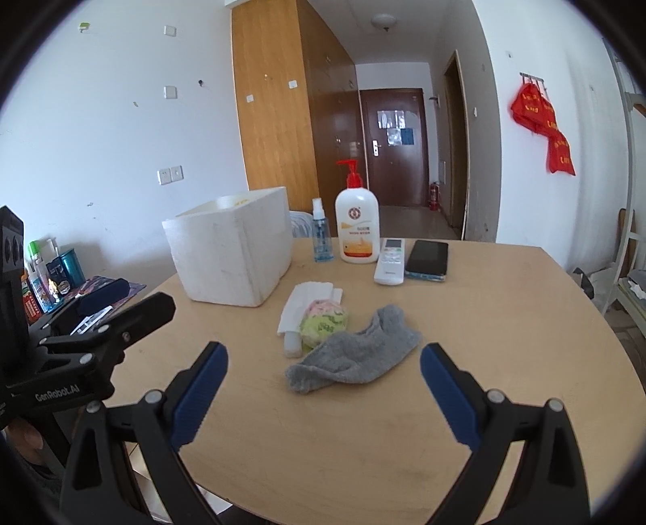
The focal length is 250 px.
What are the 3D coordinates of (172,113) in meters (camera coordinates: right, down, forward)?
(-0.878, -0.936, 1.001)

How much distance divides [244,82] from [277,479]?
2.161 metres

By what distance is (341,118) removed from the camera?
7.371 ft

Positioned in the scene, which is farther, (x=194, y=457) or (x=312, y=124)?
(x=312, y=124)

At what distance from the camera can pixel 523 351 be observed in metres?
0.222

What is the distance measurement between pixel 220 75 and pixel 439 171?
3271 mm

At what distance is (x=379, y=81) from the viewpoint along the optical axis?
9.921ft

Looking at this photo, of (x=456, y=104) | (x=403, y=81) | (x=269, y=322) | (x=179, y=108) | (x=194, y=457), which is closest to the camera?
(x=194, y=457)

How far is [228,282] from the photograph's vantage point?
37.3 cm

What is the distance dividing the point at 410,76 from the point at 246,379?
4441 mm

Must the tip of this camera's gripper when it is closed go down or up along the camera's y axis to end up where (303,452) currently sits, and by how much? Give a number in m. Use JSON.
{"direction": "down", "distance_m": 0.117}

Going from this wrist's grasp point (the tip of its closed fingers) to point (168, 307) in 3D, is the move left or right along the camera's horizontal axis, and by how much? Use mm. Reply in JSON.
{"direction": "left", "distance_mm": 91}

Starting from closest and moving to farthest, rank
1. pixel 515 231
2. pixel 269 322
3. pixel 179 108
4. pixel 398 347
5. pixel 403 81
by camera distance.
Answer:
1. pixel 398 347
2. pixel 269 322
3. pixel 179 108
4. pixel 515 231
5. pixel 403 81

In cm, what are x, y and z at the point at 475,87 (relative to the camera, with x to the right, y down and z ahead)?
(118.5, -146.9, 123.5)

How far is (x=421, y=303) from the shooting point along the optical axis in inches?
13.64

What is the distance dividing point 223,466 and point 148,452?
0.177m

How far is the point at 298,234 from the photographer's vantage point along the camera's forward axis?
1.619m

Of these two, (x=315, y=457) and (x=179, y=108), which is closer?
(x=315, y=457)

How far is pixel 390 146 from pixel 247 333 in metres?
4.052

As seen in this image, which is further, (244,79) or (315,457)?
(244,79)

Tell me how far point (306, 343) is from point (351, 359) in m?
0.059

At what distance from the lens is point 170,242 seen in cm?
36.9

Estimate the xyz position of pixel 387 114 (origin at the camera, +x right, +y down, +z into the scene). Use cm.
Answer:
(103.0, -257.5, 328.6)

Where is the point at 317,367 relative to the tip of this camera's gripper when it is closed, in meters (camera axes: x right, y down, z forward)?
(-0.007, 0.054, 0.101)

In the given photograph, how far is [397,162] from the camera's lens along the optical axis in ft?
11.936

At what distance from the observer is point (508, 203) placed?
123.9 cm

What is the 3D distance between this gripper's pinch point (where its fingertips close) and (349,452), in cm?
12.3
